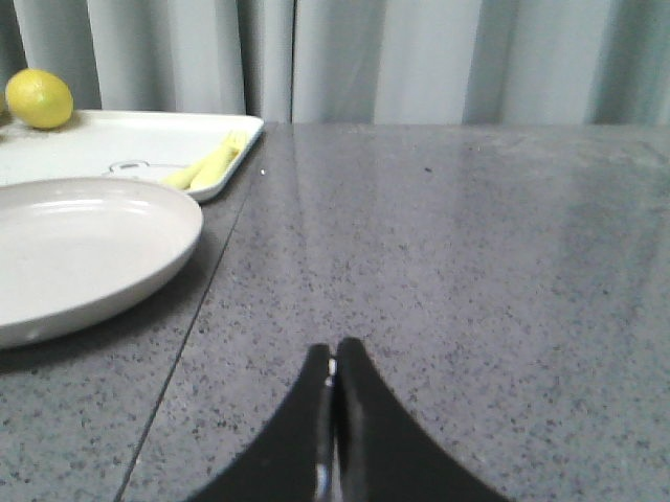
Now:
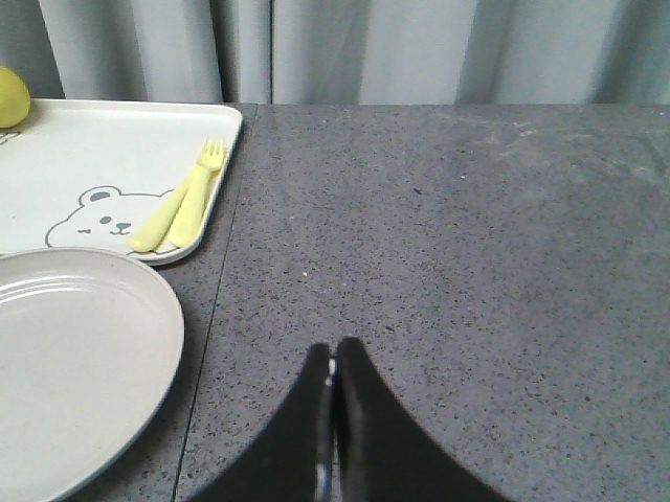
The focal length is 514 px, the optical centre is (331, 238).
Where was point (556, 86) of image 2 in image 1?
[556, 109]
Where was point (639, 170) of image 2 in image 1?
[641, 160]
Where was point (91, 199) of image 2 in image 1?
[121, 167]
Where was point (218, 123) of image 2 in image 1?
[241, 129]
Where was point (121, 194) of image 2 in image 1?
[149, 165]
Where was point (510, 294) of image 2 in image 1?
[520, 229]
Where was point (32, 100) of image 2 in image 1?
[74, 110]
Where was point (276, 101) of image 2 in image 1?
[295, 120]
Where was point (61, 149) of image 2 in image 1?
[96, 140]
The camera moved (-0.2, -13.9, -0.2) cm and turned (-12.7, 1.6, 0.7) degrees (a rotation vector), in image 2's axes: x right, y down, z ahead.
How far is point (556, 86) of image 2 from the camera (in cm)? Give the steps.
Match in image 1: (556, 109)
Lens distortion: small
Corrected for the turn = (556, 109) rotated by (12.7, -1.6, -0.7) degrees = (555, -22)
Parallax in y = -22 - 86 = -108 px
Pixels from centre = -22 - 238 = -260 px
Depth = (focal length * move down - pixels from centre * move ahead) / parallax = (514 * (-13.9) - (-260) * (-0.2)) / (-108) = (-7144.6 - 52) / (-108) = -7196.6 / (-108) = 66.6 cm
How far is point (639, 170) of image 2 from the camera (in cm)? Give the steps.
Match in image 1: (641, 160)
Lens distortion: small
Corrected for the turn = (641, 160) rotated by (12.7, -1.6, -0.7) degrees = (638, 36)
Parallax in y = 36 - 170 = -134 px
Pixels from centre = 36 - 238 = -202 px
Depth = (focal length * move down - pixels from centre * move ahead) / parallax = (514 * (-13.9) - (-202) * (-0.2)) / (-134) = (-7144.6 - 40.4) / (-134) = -7185 / (-134) = 53.6 cm
